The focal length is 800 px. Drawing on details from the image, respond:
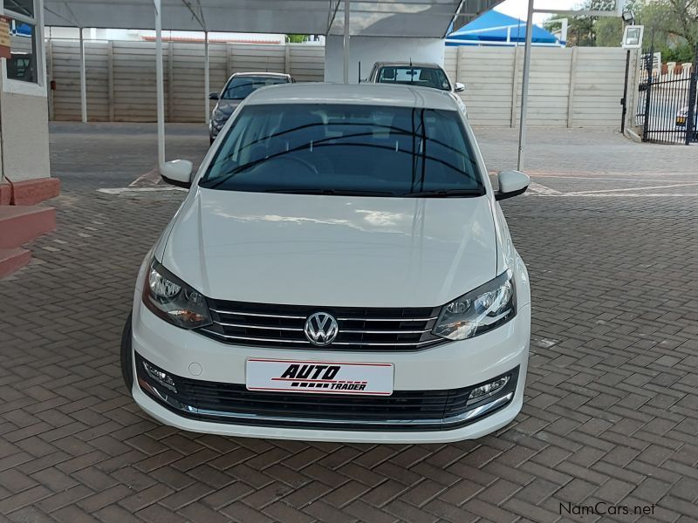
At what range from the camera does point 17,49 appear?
8.16 meters

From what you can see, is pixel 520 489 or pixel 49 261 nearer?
pixel 520 489

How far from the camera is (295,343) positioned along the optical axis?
3010 millimetres

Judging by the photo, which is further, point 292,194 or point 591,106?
point 591,106

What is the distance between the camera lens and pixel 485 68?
25.6 meters

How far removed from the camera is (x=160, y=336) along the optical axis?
314cm

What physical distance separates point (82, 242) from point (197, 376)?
16.4 feet

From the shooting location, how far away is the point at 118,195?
1048 cm

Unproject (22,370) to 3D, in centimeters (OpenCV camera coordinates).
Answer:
(-179, 60, 437)

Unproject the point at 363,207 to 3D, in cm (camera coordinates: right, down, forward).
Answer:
(7, -26, 381)

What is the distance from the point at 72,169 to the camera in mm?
13227

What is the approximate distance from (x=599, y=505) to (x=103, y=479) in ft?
6.43

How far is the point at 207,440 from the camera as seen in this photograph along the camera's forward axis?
3.58 metres

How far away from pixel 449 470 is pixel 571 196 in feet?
28.4

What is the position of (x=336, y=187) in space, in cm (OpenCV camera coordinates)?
(-6, -38, 407)

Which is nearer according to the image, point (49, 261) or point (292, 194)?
point (292, 194)

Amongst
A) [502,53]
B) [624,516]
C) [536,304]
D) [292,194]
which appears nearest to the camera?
[624,516]

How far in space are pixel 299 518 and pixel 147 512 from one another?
1.86 feet

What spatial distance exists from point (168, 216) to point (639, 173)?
926cm

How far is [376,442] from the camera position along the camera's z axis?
301cm

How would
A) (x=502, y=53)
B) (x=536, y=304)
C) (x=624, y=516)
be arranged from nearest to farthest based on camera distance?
(x=624, y=516) < (x=536, y=304) < (x=502, y=53)

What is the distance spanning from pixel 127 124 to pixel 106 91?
196 cm

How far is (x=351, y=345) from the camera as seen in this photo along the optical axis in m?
3.01
